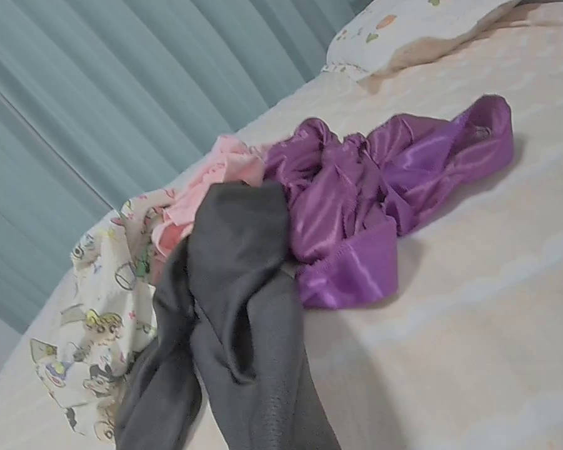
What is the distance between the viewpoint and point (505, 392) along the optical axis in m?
0.109

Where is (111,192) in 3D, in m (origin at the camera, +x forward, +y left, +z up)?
(1.702, 0.932, 0.214)

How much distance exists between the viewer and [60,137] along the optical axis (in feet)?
5.022

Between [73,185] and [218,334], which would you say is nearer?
[218,334]

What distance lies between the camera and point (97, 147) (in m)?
1.578

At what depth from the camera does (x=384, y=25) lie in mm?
605

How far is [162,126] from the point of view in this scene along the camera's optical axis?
1.559 meters

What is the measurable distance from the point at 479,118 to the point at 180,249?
0.876 ft

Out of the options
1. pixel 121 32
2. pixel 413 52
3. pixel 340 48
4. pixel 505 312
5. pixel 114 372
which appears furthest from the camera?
pixel 121 32

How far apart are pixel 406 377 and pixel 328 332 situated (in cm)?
6.4

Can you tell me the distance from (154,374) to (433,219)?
0.230 metres

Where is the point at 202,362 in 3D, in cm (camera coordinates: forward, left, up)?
(19.2, 5.2, -8.7)

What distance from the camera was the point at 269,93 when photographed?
4.996ft

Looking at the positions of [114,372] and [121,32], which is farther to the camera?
[121,32]

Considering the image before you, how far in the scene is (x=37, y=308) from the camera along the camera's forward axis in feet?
6.811

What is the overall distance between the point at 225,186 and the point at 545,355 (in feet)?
0.781

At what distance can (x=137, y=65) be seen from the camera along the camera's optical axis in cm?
141.4

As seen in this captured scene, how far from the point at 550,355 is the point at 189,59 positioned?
1.635m

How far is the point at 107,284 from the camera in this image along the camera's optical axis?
27.0 centimetres

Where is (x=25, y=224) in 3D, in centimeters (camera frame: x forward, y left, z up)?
(174.6, 161.5, 9.7)

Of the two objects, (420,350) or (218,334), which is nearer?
(420,350)

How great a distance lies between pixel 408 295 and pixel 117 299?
0.241 meters

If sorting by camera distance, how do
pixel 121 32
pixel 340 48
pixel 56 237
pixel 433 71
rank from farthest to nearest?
pixel 56 237 > pixel 121 32 > pixel 340 48 > pixel 433 71
